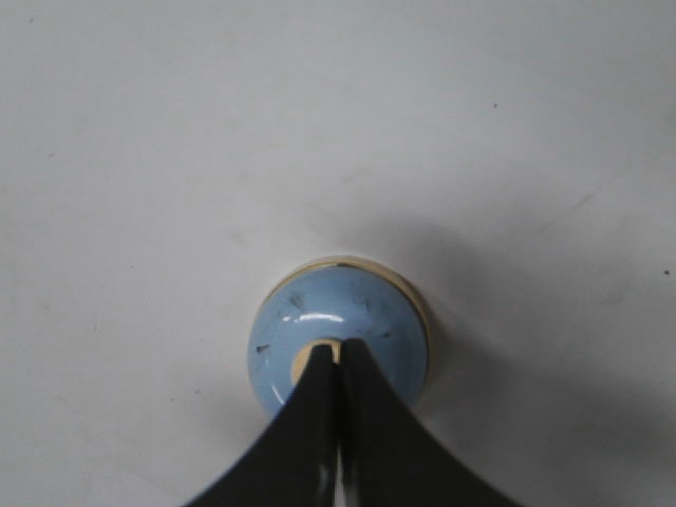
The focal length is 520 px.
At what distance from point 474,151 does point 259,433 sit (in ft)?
0.431

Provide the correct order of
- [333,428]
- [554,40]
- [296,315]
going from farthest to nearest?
1. [554,40]
2. [296,315]
3. [333,428]

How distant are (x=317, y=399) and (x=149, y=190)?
0.456 feet

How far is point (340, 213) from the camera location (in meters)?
0.192

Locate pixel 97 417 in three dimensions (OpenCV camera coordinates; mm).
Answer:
(-92, 69, 204)

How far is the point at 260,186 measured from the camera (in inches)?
7.68

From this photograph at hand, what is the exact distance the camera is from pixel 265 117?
194mm

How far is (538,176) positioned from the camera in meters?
0.184

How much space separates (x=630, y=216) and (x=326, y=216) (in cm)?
10.5

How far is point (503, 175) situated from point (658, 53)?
0.065m

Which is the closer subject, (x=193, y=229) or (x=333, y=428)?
(x=333, y=428)

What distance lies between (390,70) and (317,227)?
0.063m

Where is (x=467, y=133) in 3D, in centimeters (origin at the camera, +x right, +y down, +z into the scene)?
(4.7, -3.8, 18.6)

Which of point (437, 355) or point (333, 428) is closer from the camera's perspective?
point (333, 428)

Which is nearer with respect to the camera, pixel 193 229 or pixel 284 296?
pixel 284 296

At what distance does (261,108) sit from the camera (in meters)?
0.194

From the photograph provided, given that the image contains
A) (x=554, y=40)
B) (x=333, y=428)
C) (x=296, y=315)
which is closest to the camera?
(x=333, y=428)

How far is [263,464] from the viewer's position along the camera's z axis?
70 millimetres

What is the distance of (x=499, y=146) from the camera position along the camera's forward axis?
0.607ft

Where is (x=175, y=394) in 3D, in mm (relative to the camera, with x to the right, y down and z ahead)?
(-61, 59, 200)

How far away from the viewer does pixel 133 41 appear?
200mm

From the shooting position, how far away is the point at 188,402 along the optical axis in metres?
0.200

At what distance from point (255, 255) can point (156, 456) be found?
87 millimetres
